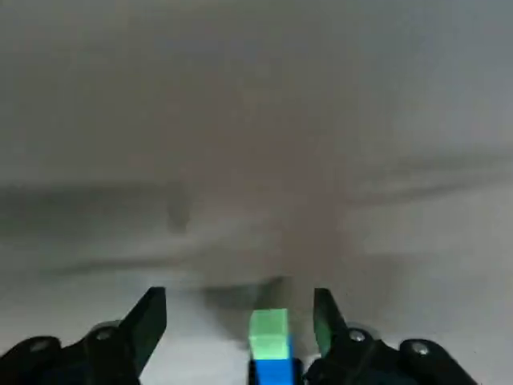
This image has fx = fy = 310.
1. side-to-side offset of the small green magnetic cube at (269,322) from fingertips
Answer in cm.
1.4 centimeters right.
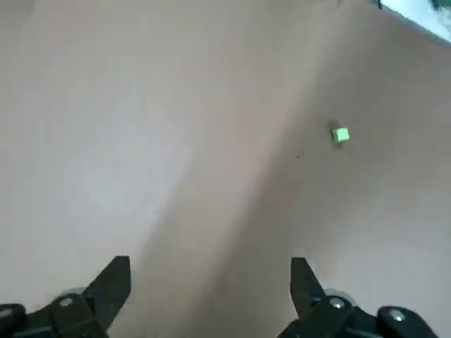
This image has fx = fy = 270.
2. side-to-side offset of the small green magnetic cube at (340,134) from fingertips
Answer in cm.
21.4 centimeters right.
